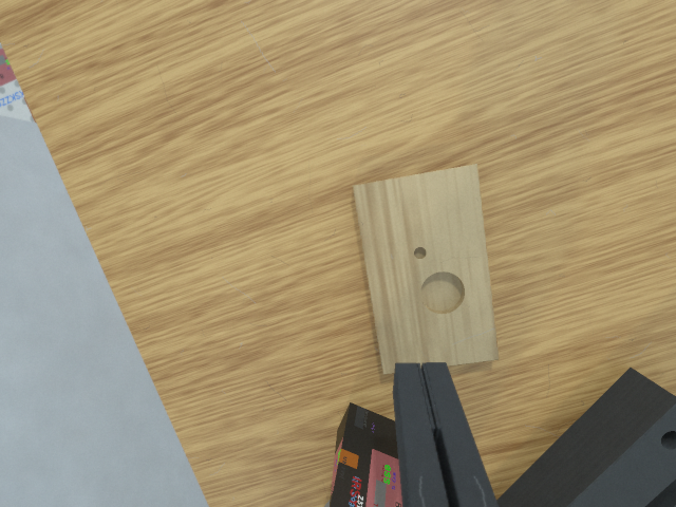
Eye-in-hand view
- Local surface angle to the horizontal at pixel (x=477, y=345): 0°
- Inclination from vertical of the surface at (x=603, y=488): 90°
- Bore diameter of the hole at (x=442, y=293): 0.8in
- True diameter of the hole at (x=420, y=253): 0.2in
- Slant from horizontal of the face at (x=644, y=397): 90°
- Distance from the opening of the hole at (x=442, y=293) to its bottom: 0.2in
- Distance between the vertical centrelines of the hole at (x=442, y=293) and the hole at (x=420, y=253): 0.9in
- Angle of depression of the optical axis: 80°
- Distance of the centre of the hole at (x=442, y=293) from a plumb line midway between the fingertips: 1.0in
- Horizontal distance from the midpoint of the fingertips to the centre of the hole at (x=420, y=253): 1.4in
